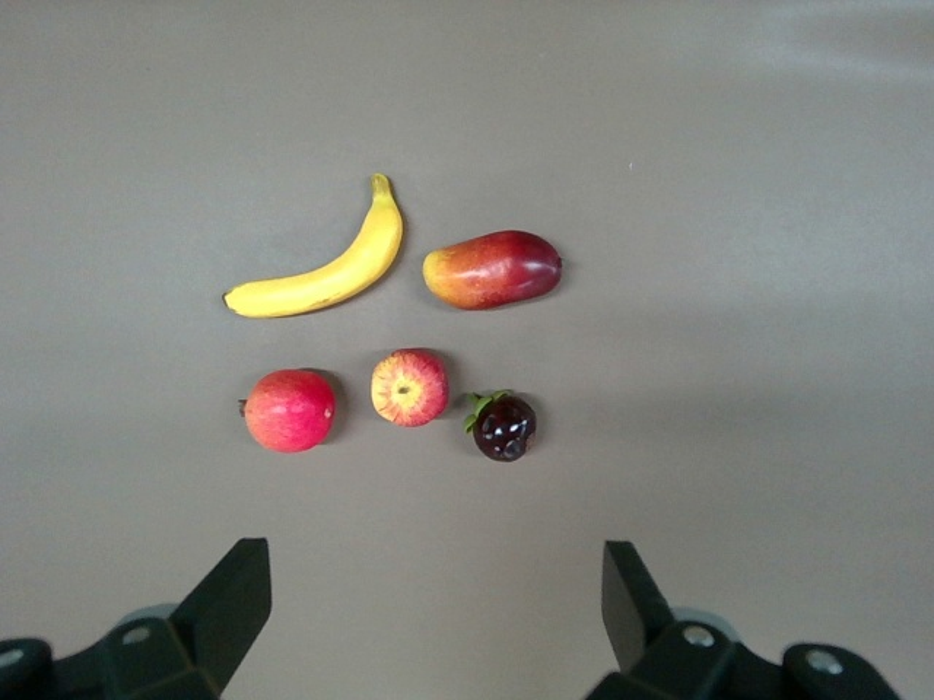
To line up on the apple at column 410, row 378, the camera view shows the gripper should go up.
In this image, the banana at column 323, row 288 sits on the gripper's left.
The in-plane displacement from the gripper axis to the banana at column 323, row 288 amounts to 12.5 centimetres to the left and 9.3 centimetres up.
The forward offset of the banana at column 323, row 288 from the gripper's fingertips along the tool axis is 35.8 centimetres.
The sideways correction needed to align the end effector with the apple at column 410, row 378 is 4.3 centimetres to the left.
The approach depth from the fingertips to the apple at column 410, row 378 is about 32.9 centimetres.
